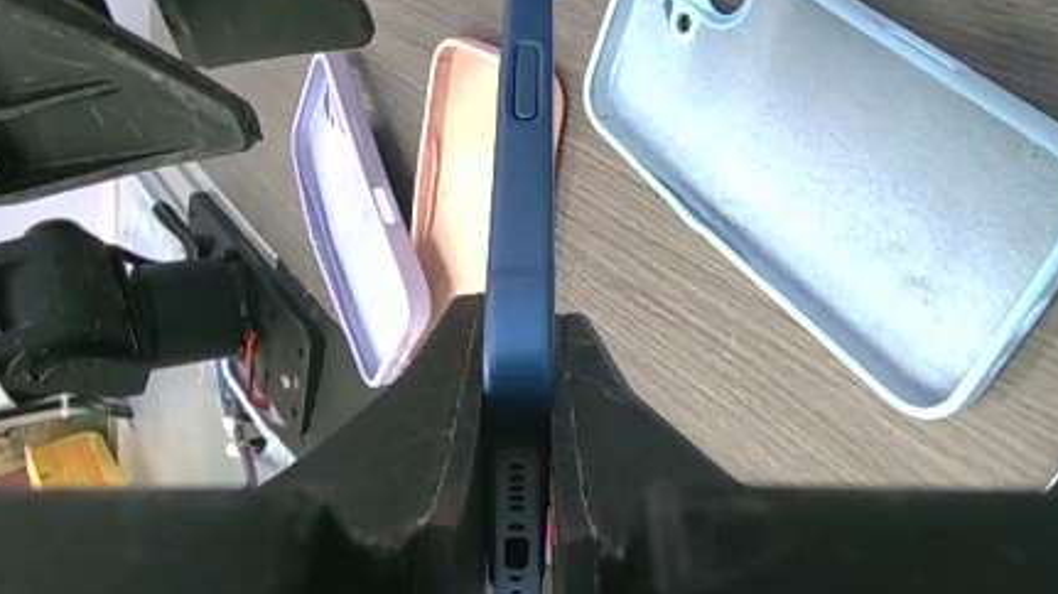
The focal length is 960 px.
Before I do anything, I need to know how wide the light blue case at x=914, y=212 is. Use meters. Approximately 0.077 m.
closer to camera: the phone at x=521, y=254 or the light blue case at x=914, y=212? The phone is in front.
